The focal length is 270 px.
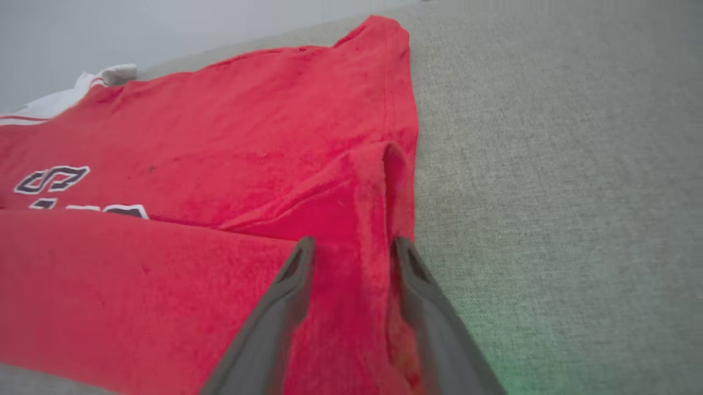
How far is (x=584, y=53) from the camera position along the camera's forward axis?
6.43 inches

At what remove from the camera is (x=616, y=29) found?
0.173 m

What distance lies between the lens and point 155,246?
0.135 meters

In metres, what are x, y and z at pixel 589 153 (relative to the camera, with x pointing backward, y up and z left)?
(-0.128, 0.031, -0.114)

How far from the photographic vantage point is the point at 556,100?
0.482 ft

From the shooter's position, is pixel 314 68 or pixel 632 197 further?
pixel 314 68

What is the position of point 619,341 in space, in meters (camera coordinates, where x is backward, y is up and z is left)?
(-0.092, -0.044, -0.095)

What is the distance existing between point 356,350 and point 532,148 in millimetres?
126

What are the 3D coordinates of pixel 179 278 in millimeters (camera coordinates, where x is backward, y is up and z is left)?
(-126, -28, 81)

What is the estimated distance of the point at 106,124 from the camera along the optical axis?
0.216 meters

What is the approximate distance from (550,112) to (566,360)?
123mm

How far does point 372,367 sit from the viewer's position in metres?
0.099

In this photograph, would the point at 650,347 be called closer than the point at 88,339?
Yes

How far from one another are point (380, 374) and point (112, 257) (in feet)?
0.481

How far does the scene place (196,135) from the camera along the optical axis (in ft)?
0.593

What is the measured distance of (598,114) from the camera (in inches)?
5.42

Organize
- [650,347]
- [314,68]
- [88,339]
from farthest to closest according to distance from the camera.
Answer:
[314,68], [88,339], [650,347]

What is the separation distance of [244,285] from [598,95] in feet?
0.685

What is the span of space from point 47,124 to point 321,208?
297 millimetres

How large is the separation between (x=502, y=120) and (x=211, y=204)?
0.541 ft

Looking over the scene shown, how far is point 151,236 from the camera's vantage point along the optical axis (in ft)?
0.454

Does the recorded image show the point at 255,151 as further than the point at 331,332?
Yes

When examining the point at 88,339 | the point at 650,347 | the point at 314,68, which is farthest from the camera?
the point at 314,68
